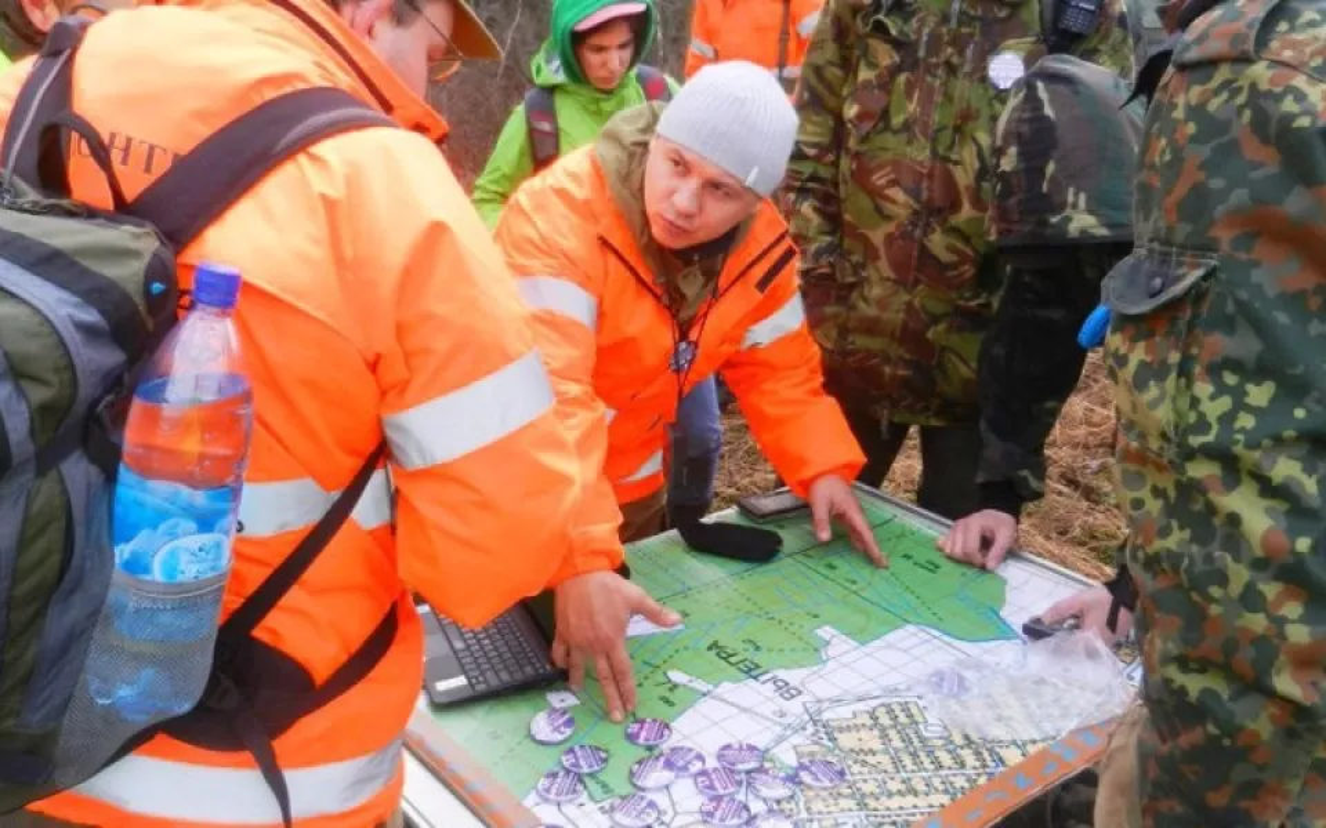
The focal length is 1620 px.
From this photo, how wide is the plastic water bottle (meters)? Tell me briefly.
0.10 m, roughly.

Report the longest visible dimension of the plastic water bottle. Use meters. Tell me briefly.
Maybe 0.38 m.

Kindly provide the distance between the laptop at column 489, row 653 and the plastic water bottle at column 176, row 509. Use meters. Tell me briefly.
Somewhere around 0.64 m.

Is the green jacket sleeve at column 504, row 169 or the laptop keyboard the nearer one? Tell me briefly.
The closer one is the laptop keyboard.

